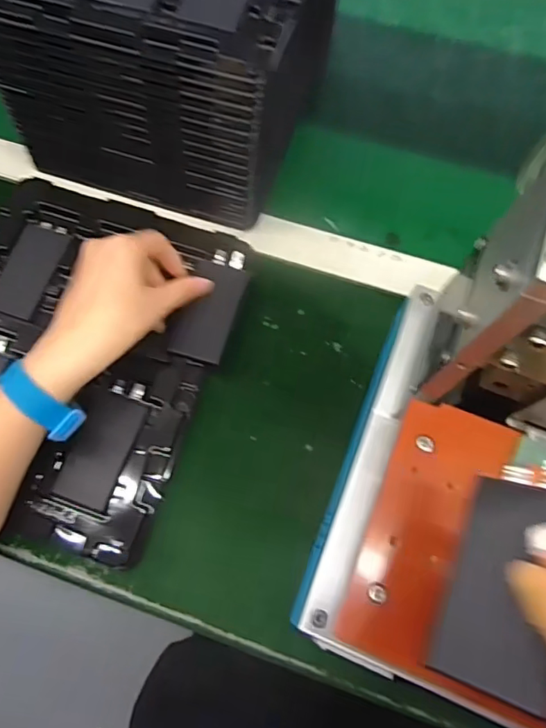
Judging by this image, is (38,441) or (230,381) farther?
(230,381)

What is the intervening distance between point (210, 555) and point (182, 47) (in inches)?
13.63

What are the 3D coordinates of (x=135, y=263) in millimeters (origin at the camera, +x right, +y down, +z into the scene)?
(-98, -70, 368)

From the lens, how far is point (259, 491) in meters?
0.414

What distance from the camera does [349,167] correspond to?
1.655ft

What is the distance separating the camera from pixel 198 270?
43.8 centimetres

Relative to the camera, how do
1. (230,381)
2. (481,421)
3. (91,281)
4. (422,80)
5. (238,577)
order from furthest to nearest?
(422,80) > (230,381) > (238,577) > (91,281) > (481,421)

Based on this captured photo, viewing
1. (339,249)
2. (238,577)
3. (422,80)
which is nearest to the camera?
(238,577)

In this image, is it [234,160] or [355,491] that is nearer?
[355,491]

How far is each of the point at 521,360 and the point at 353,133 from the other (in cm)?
33.9

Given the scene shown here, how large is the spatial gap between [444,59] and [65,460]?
0.544 metres

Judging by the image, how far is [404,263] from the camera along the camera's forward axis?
476mm

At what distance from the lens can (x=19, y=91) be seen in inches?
15.45

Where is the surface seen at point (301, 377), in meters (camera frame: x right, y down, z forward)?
(0.019, 0.011, 0.443)

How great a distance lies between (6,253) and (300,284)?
0.249 metres

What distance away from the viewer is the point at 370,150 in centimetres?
50.9

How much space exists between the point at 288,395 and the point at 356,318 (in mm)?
88

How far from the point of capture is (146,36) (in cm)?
33.6

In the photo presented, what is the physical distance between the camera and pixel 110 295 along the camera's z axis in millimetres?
354

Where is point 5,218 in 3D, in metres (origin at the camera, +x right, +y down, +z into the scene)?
(-0.230, -0.124, 0.438)

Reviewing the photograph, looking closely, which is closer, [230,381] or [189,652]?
[230,381]

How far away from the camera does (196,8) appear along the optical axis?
0.346 meters

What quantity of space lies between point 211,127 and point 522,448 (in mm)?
292
